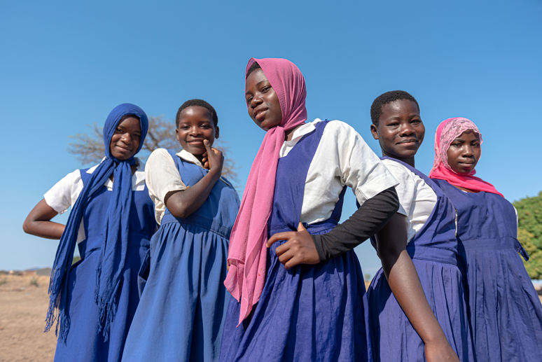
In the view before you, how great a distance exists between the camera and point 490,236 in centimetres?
266

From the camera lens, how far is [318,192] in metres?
1.76

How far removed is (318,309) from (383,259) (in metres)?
0.48

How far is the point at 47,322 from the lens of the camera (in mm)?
2949

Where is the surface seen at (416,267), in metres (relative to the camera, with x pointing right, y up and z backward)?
(0.80, -0.48, -2.06)

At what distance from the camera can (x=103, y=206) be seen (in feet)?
10.5

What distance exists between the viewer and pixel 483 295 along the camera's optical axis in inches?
99.3

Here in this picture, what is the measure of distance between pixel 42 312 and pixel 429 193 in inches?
438

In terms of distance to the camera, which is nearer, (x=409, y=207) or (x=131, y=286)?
(x=409, y=207)

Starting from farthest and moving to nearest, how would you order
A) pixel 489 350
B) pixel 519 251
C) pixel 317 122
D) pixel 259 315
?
pixel 519 251
pixel 489 350
pixel 317 122
pixel 259 315

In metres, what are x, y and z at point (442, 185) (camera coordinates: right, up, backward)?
(1.33, -0.03, -2.89)

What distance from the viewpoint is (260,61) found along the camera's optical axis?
2.08 meters

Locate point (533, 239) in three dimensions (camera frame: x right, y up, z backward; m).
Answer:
(6.56, -1.47, -9.32)

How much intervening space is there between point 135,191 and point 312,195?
6.71 ft

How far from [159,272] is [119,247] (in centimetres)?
65

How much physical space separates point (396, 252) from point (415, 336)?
0.39 meters

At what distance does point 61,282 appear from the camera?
302 centimetres

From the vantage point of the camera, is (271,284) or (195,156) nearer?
(271,284)

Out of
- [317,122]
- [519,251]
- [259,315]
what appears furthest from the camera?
[519,251]

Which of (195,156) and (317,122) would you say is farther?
(195,156)

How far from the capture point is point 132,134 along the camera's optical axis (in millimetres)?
3463

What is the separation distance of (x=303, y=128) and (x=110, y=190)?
2091mm

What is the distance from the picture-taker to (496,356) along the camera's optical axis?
2352 millimetres
